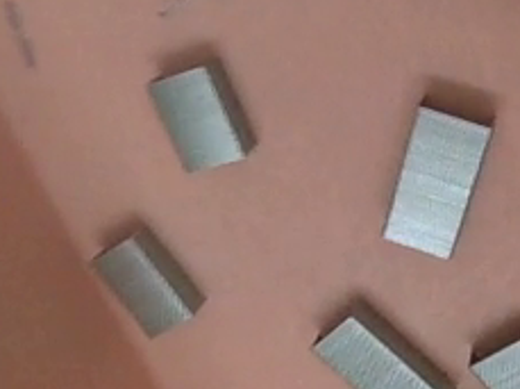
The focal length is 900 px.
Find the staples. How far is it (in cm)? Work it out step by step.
Pixel: (437, 180)
Edge pixels: (400, 172), (472, 194)
Apparent size = sqrt((472 - 400)^2 + (194 - 172)^2) = 75 px
Real size: about 1.3 cm
Distance = focal length * real size / apparent size = 900 * 1.3 / 75 = 15.6 cm
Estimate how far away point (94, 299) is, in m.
0.174
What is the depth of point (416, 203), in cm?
15.5
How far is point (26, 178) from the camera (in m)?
0.168
